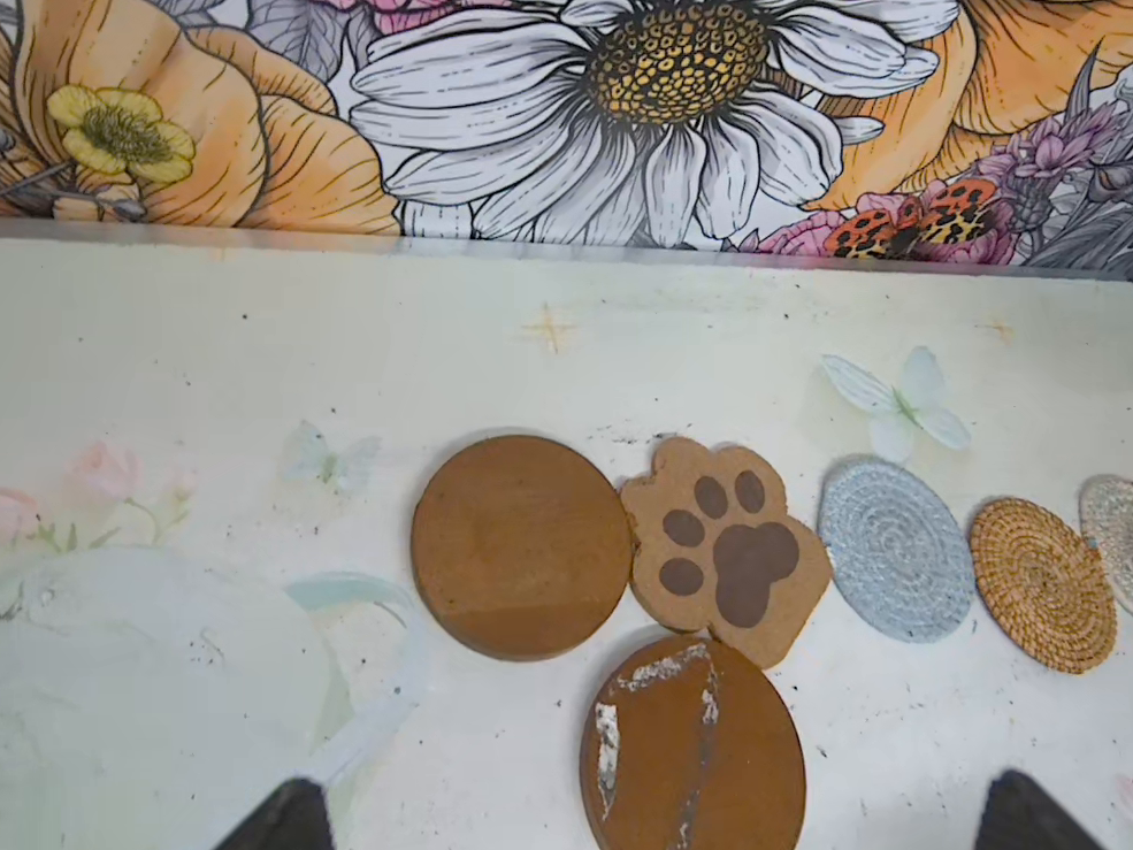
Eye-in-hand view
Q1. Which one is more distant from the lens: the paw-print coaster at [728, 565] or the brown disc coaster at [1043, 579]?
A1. The brown disc coaster

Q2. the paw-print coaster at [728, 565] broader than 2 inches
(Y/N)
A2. Y

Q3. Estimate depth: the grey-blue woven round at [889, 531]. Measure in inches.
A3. Approx. 18.7 inches

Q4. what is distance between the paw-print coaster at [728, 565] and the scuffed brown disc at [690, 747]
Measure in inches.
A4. Approx. 3.7 inches

